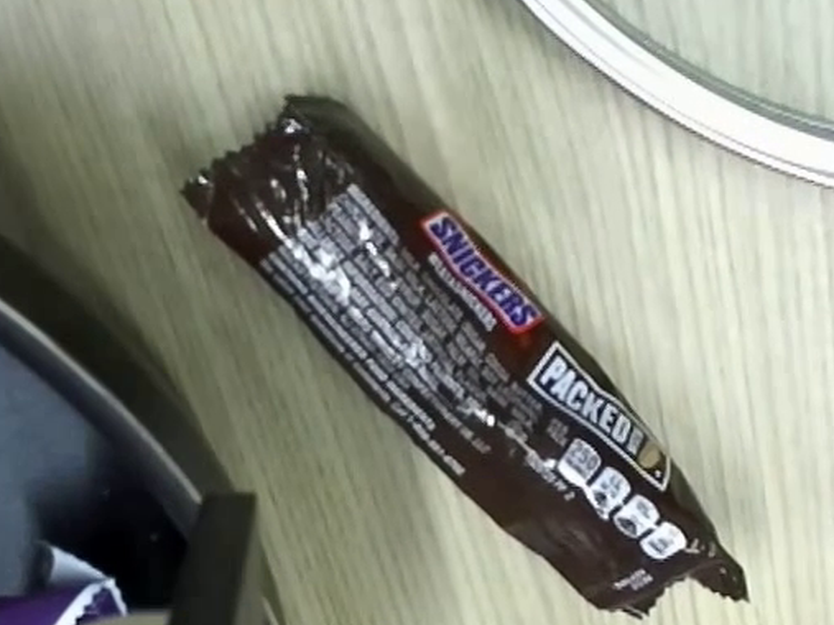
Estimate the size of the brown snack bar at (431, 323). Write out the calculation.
Physical span ~ 12.3 cm
Endpoints: (257, 140), (675, 579)
Span in pixels = sqrt((675 - 257)**2 + (579 - 140)**2) = 606 px
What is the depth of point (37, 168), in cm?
23.8
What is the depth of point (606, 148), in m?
0.24
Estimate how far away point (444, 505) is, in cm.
26.9
